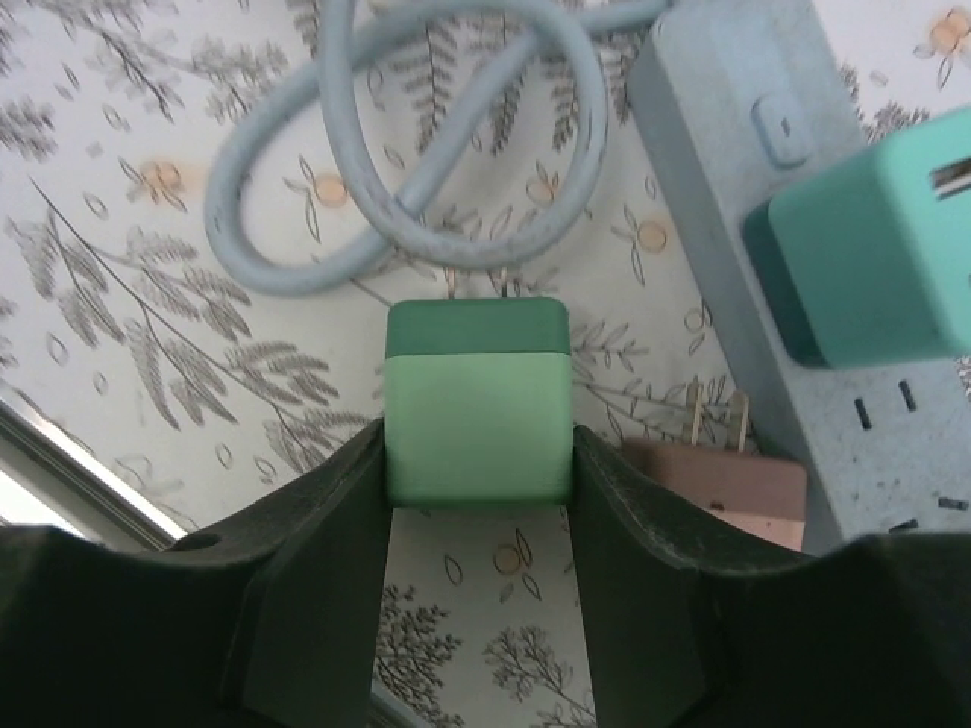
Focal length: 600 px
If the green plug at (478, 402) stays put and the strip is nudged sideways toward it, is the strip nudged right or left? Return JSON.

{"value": "left"}

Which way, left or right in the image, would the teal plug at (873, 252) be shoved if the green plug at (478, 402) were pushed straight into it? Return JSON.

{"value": "right"}

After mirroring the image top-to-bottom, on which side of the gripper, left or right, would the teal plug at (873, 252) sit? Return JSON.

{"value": "right"}

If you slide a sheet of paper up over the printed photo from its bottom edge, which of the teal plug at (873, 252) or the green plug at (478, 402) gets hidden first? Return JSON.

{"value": "the green plug"}

